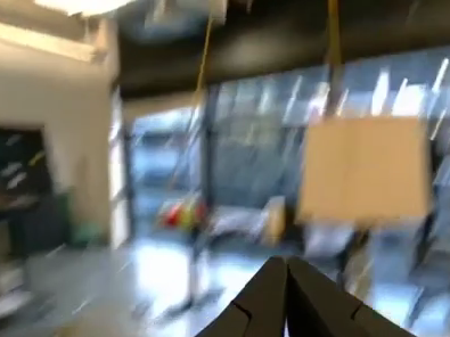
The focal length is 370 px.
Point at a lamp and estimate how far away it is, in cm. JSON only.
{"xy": [365, 170], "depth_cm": 69.2}
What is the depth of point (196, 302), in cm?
319.6
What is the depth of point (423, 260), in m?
2.921
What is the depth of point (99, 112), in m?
4.334
